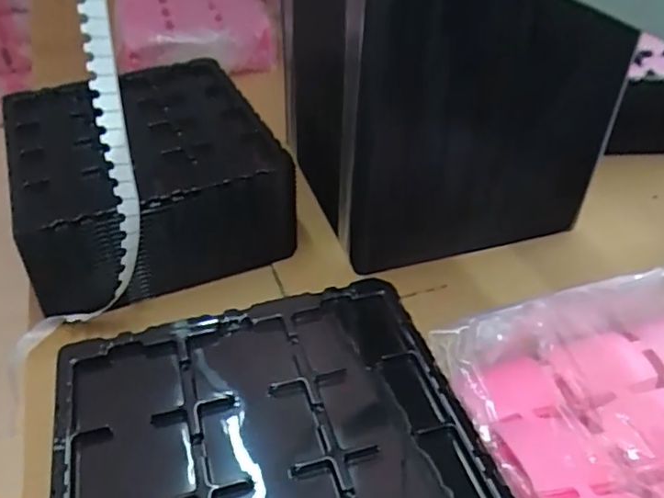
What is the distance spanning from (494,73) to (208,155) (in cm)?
37.0

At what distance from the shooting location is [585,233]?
87.6 cm

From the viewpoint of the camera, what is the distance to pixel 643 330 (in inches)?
25.34

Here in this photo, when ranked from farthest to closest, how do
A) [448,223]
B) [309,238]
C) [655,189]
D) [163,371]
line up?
[448,223]
[655,189]
[309,238]
[163,371]

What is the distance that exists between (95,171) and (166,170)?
0.086m

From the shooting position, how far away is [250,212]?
746mm

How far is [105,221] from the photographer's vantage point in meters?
0.668

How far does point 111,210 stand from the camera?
0.664 meters

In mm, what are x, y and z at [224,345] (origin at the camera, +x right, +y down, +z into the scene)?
(-108, 97, 603)

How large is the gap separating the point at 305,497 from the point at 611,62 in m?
0.595

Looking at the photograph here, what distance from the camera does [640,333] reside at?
2.110 ft

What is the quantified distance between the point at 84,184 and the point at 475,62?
46.7 centimetres

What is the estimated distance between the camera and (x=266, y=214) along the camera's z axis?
757 millimetres

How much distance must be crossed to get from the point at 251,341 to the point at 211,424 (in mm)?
101

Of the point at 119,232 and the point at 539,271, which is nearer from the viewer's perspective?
the point at 119,232

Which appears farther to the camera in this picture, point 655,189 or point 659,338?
point 655,189

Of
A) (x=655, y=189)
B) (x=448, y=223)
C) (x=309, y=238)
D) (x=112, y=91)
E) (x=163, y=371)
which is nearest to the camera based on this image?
(x=163, y=371)

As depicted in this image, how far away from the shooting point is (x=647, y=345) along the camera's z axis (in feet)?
2.061

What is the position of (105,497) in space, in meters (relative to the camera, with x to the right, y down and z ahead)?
(-0.181, 0.198, 0.475)

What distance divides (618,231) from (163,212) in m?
0.630

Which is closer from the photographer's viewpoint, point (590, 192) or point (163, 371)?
point (163, 371)

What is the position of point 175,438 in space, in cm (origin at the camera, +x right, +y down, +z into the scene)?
(-13.3, 16.2, 51.3)

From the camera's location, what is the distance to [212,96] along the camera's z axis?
92.0 centimetres
